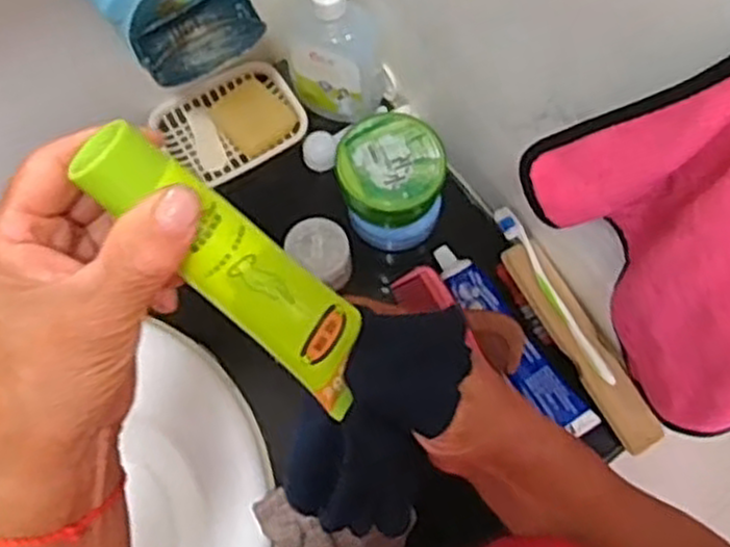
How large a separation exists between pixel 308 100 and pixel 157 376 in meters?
0.31

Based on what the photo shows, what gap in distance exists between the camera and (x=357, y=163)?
2.164 feet

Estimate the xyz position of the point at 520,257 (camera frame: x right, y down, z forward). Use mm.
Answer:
(141, -15, 697)

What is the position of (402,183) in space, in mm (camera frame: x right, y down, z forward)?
(32, -76, 655)

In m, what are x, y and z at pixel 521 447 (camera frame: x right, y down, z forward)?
(0.077, 0.085, 0.381)

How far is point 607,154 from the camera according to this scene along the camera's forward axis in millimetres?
438

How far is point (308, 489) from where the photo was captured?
0.51 m

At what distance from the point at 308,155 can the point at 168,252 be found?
519mm

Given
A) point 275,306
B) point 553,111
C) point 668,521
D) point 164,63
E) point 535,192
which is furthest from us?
point 164,63

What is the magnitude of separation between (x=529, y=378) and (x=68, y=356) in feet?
1.62

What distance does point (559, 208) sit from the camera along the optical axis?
496mm

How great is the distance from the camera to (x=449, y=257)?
0.72m

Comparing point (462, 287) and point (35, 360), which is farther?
point (462, 287)

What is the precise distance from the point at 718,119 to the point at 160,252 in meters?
0.27

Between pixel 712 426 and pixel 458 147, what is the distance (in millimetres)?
353

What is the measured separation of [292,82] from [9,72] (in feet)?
0.82

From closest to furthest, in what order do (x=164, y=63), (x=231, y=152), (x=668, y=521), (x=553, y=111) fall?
(x=668, y=521), (x=553, y=111), (x=164, y=63), (x=231, y=152)

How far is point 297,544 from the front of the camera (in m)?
0.63

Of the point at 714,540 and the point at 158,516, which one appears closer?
the point at 714,540

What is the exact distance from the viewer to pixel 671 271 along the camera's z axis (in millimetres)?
467

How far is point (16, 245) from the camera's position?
26.7 centimetres

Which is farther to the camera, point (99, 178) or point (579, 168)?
point (579, 168)

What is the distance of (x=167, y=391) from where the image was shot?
0.69 metres
